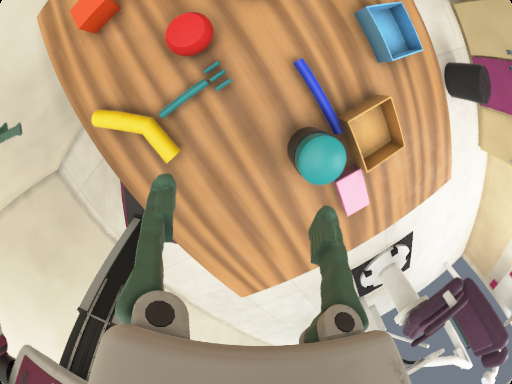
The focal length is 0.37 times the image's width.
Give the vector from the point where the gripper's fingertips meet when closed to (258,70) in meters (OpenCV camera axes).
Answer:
(0.009, -0.174, 0.087)

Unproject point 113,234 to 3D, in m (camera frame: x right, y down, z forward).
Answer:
(-1.217, 0.363, 1.295)

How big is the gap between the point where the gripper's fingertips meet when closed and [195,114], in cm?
18.0

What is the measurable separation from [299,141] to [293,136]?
0.105 ft

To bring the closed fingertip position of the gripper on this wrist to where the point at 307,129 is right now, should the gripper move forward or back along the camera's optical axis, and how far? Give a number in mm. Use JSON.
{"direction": "forward", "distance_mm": 112}

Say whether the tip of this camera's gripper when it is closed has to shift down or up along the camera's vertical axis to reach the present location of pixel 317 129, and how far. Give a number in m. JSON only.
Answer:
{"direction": "up", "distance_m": 0.095}

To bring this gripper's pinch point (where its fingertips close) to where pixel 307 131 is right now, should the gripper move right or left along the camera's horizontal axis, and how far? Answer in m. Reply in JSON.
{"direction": "right", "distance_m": 0.074}

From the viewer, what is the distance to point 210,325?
179.2 centimetres

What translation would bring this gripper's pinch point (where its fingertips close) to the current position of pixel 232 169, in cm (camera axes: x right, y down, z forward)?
(-2.9, -4.5, 15.2)

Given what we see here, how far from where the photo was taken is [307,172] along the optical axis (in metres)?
0.23

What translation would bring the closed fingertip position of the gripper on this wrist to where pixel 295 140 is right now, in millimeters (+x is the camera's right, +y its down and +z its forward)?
(59, -80, 112)

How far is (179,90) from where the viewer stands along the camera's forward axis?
22.6cm

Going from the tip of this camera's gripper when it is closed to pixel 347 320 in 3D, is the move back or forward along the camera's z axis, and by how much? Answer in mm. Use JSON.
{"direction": "back", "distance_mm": 80}

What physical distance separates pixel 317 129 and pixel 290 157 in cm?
5.5

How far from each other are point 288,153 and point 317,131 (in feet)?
0.19

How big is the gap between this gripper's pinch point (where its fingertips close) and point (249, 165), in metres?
0.16

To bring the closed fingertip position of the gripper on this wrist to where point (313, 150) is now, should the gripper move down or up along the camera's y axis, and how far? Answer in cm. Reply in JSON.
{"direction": "up", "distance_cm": 6.0}

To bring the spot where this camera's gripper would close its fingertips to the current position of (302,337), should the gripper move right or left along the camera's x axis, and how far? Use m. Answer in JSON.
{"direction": "right", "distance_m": 0.026}

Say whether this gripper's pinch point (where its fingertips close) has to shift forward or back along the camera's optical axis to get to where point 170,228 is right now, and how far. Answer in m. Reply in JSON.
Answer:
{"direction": "back", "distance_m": 0.041}

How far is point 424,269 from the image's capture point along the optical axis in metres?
2.00
